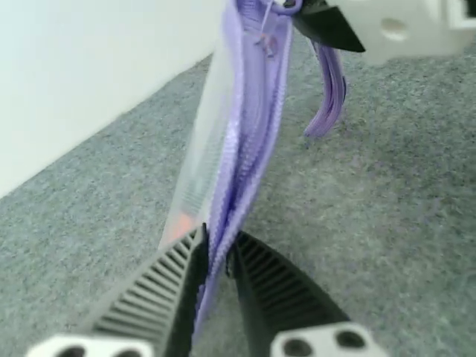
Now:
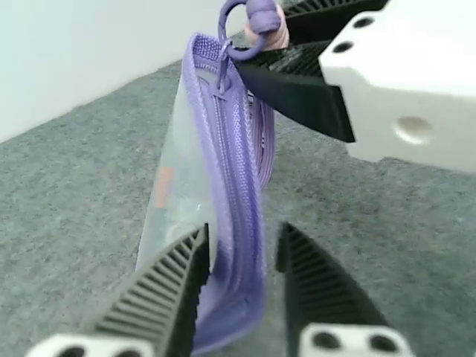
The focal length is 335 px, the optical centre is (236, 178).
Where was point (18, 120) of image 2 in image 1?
[67, 136]
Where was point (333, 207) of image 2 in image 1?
[415, 182]
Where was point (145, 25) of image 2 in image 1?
[176, 18]
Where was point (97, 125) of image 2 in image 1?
[141, 129]
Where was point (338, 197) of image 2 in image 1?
[420, 169]
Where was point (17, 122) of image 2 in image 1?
[66, 138]
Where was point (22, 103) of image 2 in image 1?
[68, 118]
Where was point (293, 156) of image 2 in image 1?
[356, 130]
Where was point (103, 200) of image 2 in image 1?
[155, 205]
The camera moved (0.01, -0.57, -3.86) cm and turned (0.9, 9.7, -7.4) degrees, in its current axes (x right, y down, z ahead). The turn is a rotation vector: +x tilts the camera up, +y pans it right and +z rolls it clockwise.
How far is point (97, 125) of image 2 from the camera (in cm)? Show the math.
Same point in image 1: (141, 129)
Lens distortion: small
Corrected for the turn = (141, 129) rotated by (-0.9, -9.7, 7.4) degrees = (84, 115)
Parallax in x = 84 - 97 = -13 px
Pixels from centre = 84 - 236 = -152 px
Depth = (focal length * move right - pixels from centre * move ahead) / parallax = (335 * 0.01 - (-152) * (-3.86)) / (-13) = (3.35 - 586.72) / (-13) = -583.37 / (-13) = 44.9 cm
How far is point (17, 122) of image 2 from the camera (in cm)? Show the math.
Same point in image 1: (66, 138)
Lens distortion: small
Corrected for the turn = (66, 138) rotated by (-0.9, -9.7, 7.4) degrees = (-5, 112)
Parallax in x = -5 - 17 = -22 px
Pixels from centre = -5 - 236 = -241 px
Depth = (focal length * move right - pixels from centre * move ahead) / parallax = (335 * 0.01 - (-241) * (-3.86)) / (-22) = (3.35 - 930.26) / (-22) = -926.91 / (-22) = 42.1 cm
